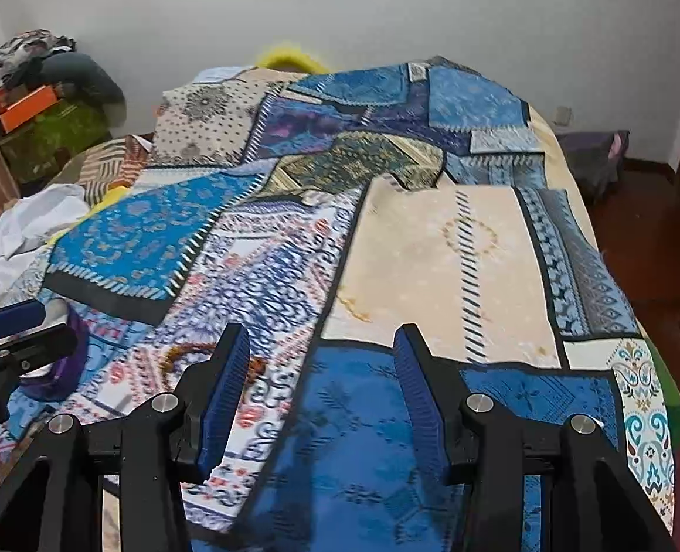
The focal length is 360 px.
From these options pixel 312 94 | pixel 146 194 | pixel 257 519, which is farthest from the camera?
pixel 312 94

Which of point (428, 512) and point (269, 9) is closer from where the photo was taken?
point (428, 512)

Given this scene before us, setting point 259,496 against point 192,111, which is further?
point 192,111

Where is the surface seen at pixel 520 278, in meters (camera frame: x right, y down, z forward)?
(0.148, 0.004, 0.270)

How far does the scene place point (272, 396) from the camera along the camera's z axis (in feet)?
0.65

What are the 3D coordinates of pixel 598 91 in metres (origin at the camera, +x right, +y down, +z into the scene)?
(1.202, -0.798, 1.177)

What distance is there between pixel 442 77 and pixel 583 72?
1076 mm

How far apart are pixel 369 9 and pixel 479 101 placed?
0.85m

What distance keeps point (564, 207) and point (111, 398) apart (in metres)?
0.47

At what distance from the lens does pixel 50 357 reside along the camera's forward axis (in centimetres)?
13.9

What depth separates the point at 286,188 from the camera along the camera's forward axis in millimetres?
457

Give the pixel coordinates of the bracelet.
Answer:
(189, 355)

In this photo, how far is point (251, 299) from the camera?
0.799 ft

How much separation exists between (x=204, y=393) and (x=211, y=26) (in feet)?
5.23

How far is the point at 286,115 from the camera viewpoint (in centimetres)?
63.7

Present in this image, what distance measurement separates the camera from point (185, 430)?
7.2 cm

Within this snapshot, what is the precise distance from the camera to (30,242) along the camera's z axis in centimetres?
60.5

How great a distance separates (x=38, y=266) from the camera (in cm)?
34.9
